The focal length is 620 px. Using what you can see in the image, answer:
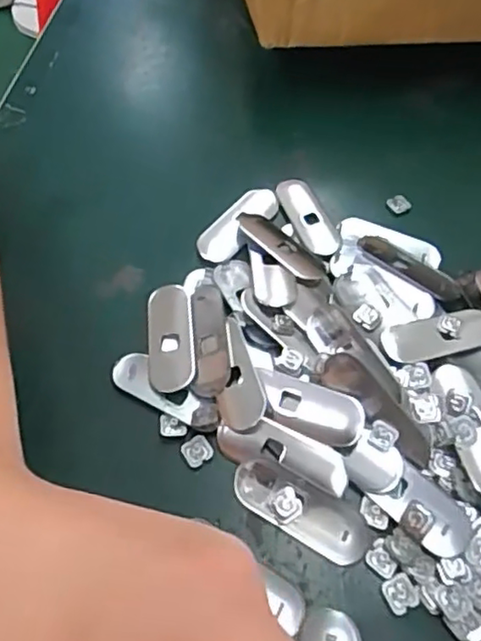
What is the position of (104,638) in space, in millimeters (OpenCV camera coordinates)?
(-22, 51, 112)

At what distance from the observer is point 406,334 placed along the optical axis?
0.262 m

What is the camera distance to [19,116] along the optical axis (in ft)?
1.119

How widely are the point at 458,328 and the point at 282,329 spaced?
0.073 meters

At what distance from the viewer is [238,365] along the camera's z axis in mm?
254

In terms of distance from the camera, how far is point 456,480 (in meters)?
0.233

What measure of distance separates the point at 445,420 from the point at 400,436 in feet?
0.058

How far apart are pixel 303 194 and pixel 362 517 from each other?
150 millimetres

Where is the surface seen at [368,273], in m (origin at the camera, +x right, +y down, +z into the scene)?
(0.058, -0.022, 0.278)

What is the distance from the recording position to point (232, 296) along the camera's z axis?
0.275 m

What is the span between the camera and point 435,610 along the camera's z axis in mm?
218

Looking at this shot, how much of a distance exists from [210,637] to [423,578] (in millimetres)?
131

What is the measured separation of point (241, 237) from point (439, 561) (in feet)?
0.506

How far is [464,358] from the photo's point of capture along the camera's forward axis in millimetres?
255

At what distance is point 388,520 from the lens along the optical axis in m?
0.230

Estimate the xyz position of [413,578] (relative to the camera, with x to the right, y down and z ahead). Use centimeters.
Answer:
(5.7, 8.4, 22.1)

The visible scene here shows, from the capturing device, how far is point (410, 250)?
0.291 meters
